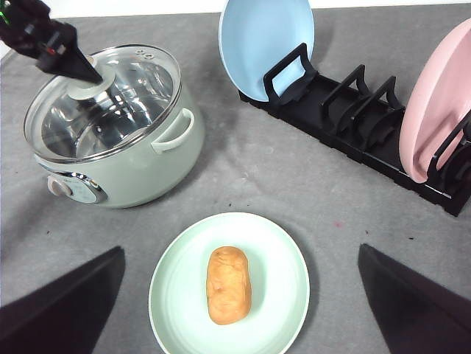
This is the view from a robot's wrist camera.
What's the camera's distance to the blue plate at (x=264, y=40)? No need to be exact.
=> about 57 cm
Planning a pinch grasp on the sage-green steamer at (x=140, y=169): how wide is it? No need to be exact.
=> about 23 cm
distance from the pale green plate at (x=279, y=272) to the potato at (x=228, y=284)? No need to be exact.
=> about 8 cm
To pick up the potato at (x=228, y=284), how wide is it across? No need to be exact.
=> about 5 cm
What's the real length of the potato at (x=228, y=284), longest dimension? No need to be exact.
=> about 9 cm
